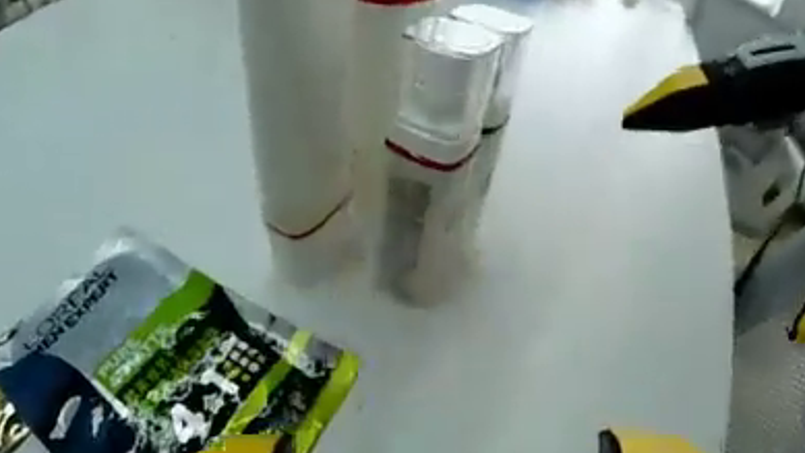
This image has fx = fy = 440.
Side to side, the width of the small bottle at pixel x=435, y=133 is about 2.8 cm.
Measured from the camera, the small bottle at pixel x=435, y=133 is 13.4 cm away.
